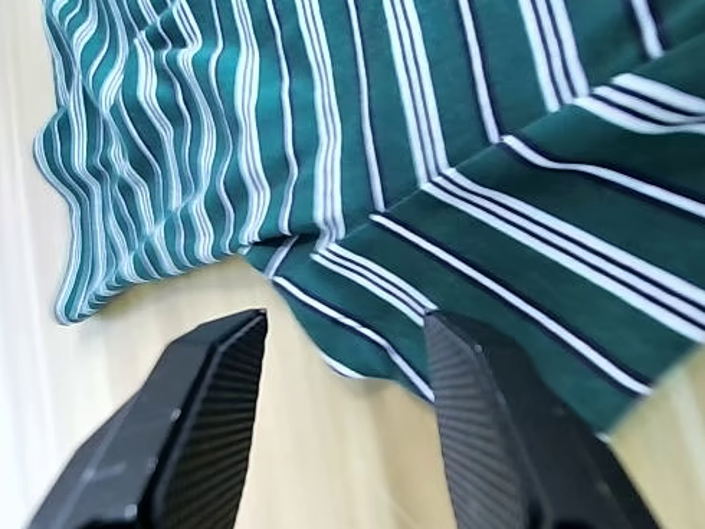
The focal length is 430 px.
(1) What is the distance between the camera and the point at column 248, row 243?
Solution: 17.3cm
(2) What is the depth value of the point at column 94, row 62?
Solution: 26.1cm
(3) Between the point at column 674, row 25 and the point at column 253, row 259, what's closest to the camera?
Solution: The point at column 674, row 25
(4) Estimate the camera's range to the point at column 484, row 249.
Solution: 12.2cm
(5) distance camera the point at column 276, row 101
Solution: 17.0cm
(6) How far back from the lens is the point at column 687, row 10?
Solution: 10.0cm
